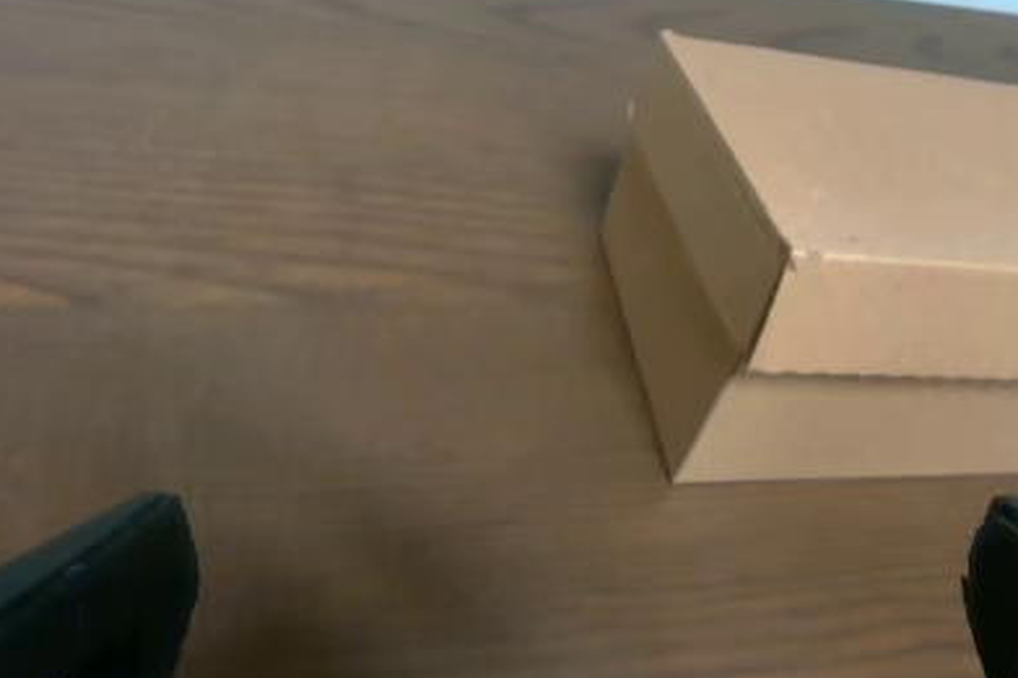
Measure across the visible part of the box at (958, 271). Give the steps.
Physical size ≈ 15.7 cm
Endpoints: (928, 474), (986, 84)
Apparent size = sqrt((986 - 928)^2 + (474 - 84)^2) = 394 px
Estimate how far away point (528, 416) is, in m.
0.296
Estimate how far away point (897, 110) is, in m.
0.307
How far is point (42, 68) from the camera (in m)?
0.382
